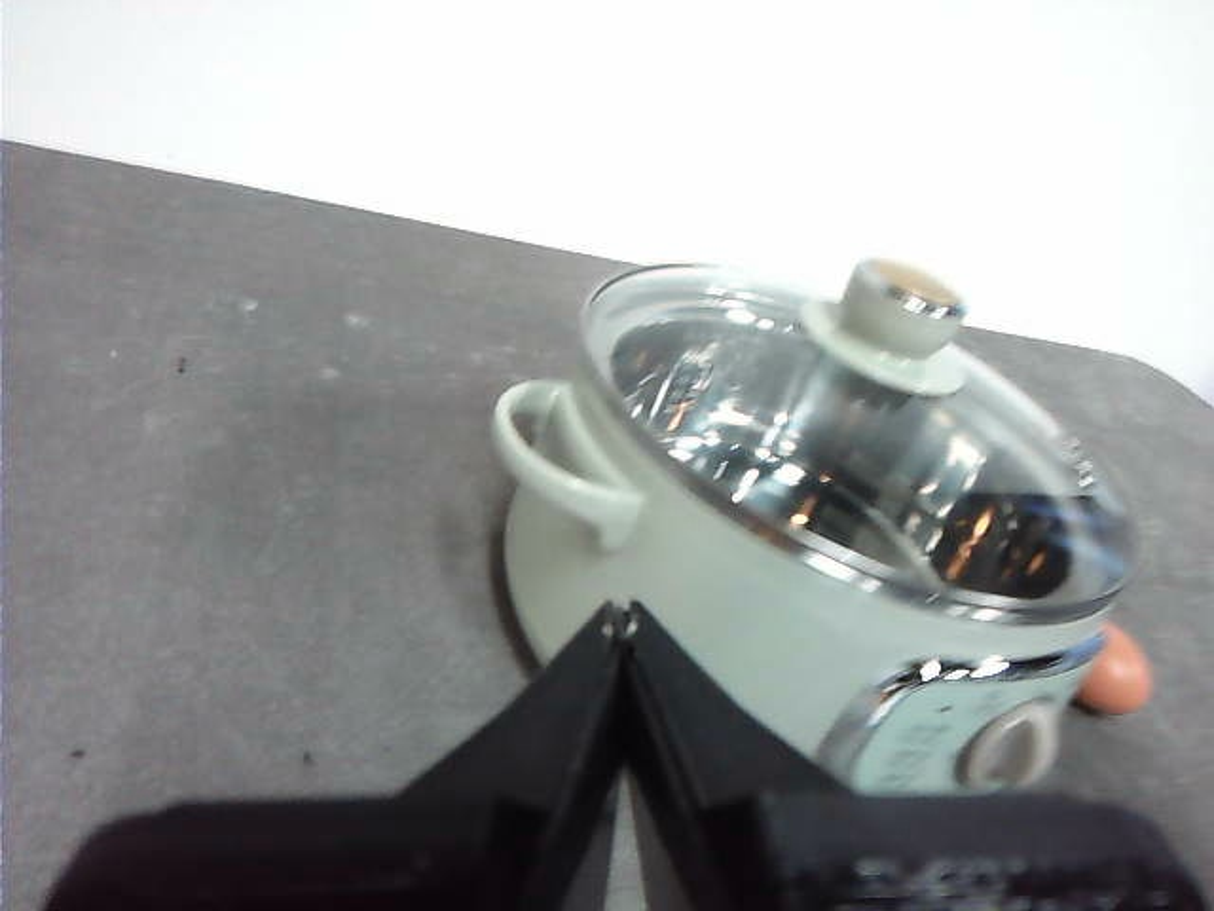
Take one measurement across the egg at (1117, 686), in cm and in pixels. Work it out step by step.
Real size ≈ 4.4 cm
Opposite edges: (1106, 713), (1136, 642)
Size in the image = √((1136 − 1106)² + (713 − 642)²) = 77 px
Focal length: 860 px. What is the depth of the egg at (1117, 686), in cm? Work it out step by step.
Distance = focal length × real size ÷ size in the image = 860 × 4.4 ÷ 77 = 49.1 cm
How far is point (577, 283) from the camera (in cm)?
73.2
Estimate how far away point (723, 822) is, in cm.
6.5
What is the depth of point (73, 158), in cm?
63.6
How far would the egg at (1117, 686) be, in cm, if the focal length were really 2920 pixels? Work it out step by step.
Distance = focal length × real size ÷ size in the image = 2920 × 4.4 ÷ 77 = 166.9 cm
